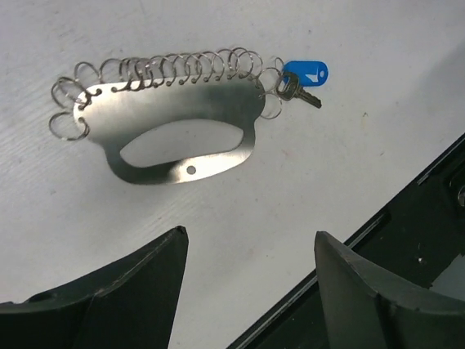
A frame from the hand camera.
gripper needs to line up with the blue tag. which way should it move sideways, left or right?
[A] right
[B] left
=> A
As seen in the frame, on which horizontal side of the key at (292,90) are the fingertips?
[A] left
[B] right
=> A
